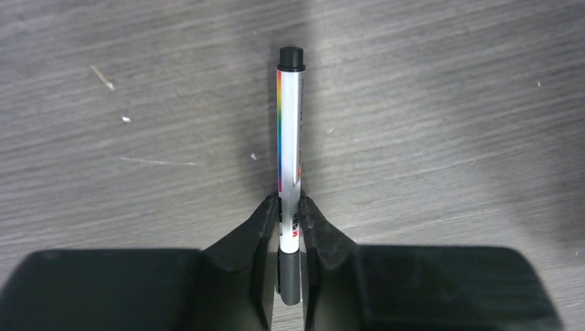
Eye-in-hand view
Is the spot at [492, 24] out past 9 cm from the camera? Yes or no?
yes

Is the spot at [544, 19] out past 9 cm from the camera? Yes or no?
yes

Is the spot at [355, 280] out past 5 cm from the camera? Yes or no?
no

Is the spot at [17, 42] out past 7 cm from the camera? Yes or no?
yes

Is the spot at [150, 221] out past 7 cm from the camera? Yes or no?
yes

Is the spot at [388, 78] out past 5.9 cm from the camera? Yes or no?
yes

